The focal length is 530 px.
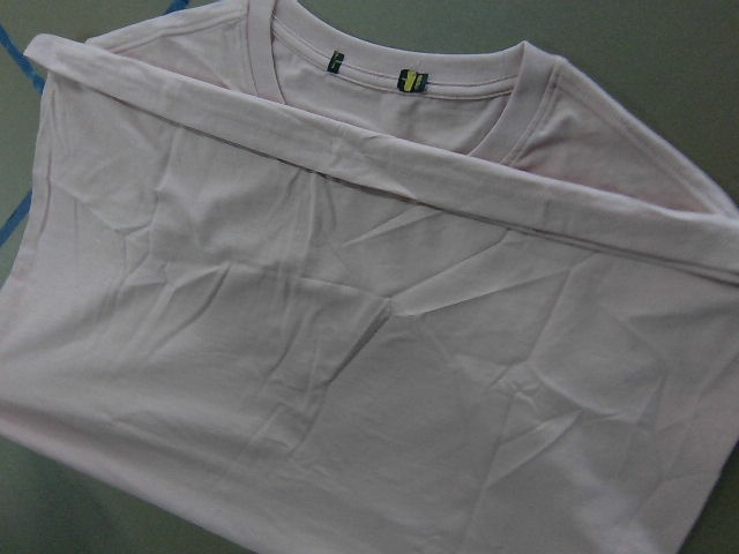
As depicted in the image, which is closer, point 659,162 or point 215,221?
point 659,162

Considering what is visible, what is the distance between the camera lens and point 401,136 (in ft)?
1.055

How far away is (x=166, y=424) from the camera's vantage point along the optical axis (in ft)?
1.327

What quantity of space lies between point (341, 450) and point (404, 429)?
49mm

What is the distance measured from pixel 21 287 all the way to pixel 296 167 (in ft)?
0.877

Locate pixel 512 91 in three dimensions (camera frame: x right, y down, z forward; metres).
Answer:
(0.079, -0.103, 0.299)

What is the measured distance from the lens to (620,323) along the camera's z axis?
11.68 inches

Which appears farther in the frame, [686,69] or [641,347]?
[641,347]

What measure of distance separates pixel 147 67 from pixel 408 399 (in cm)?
28.9

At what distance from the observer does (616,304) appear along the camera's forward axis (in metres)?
0.296

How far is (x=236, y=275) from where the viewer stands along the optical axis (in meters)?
0.369

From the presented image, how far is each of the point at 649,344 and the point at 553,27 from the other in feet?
0.593

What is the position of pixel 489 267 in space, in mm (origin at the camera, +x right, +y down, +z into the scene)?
(70, -5, 315)

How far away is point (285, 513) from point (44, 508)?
0.789 ft

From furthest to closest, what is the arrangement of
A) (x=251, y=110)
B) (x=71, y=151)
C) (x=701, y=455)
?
(x=71, y=151) > (x=251, y=110) > (x=701, y=455)

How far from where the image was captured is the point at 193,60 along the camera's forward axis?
1.176ft

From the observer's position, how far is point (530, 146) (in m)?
0.299

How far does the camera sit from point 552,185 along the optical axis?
0.980 feet

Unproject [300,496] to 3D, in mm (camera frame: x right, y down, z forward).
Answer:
(-49, 156, 375)

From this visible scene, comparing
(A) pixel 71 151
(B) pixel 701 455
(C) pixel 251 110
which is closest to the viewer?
(B) pixel 701 455

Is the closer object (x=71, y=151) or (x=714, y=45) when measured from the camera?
(x=714, y=45)

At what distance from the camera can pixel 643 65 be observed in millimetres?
277

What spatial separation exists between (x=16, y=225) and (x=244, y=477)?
0.892 ft
